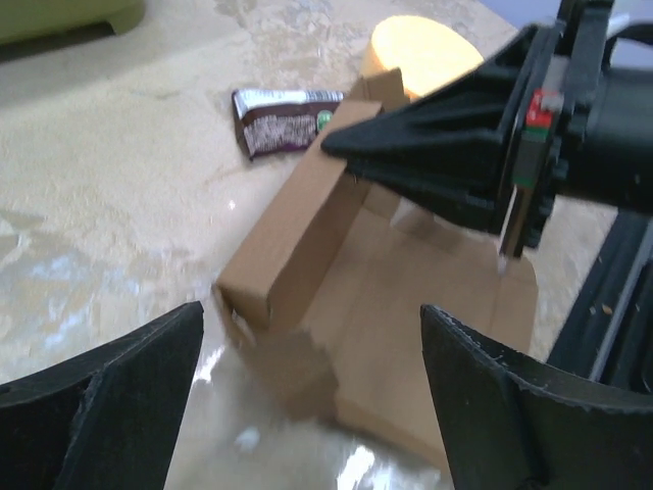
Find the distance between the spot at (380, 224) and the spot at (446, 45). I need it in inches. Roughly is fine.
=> 7 in
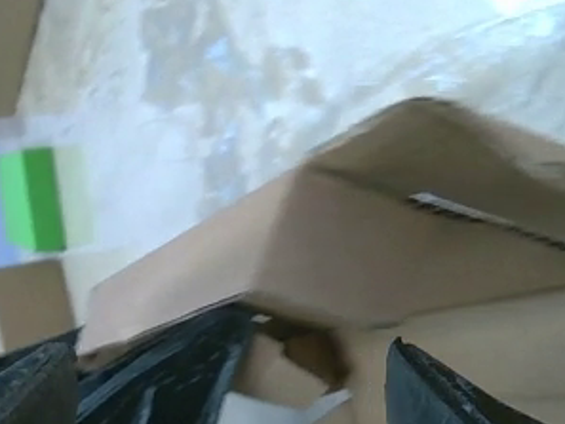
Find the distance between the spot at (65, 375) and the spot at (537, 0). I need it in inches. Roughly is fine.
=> 5 in
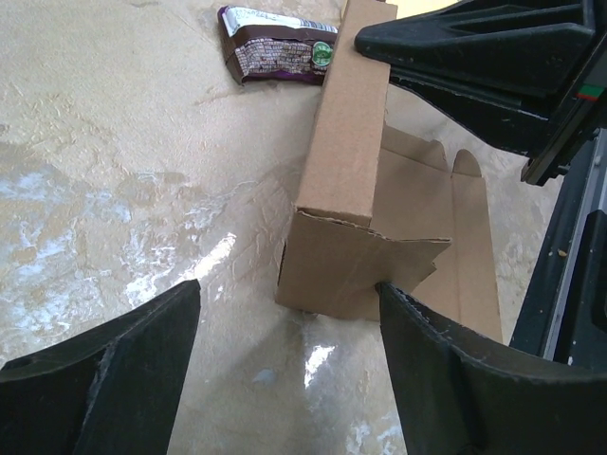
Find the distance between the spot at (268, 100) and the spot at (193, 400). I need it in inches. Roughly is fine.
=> 7 in
